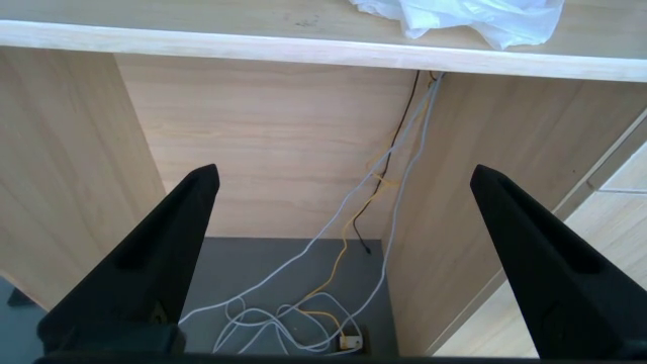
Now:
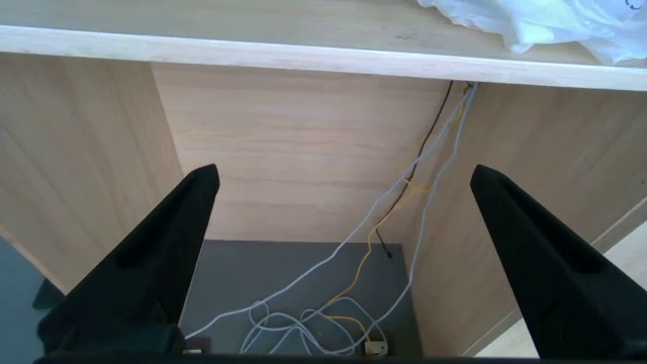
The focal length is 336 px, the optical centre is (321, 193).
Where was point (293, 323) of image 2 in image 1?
[269, 318]
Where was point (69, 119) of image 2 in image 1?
[18, 112]
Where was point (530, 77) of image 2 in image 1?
[429, 62]
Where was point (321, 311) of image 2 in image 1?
[298, 307]
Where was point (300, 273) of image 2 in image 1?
[278, 268]
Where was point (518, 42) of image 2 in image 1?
[408, 28]
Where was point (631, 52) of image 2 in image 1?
[521, 37]
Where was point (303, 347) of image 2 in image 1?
[278, 342]
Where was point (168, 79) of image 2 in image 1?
[134, 74]
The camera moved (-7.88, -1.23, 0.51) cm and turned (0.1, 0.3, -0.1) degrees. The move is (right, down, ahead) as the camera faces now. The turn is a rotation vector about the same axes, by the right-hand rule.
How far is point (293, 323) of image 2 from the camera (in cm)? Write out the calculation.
In image 1: (269, 318)
Lens distortion: small
Corrected for the turn = (269, 318) rotated by (-0.1, -0.3, 0.1) degrees = (267, 319)
Parallax in x = 267 − 293 = -26 px
Pixels from centre = 267 − 321 = -54 px
Depth = (focal length × move right − pixels from centre × move ahead) / parallax = (336 × (-7.88) − (-54) × 0.51) / (-26) = (-2647.68 − (-27.54)) / (-26) = -2620.14 / (-26) = 100.8 cm
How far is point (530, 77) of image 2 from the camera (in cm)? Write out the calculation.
In image 1: (429, 62)
Lens distortion: small
Corrected for the turn = (429, 62) rotated by (-0.1, -0.3, 0.1) degrees = (427, 63)
Parallax in x = 427 − 530 = -103 px
Pixels from centre = 427 − 321 = 106 px
Depth = (focal length × move right − pixels from centre × move ahead) / parallax = (336 × (-7.88) − 106 × 0.51) / (-103) = (-2647.68 − 54.06) / (-103) = -2701.74 / (-103) = 26.2 cm
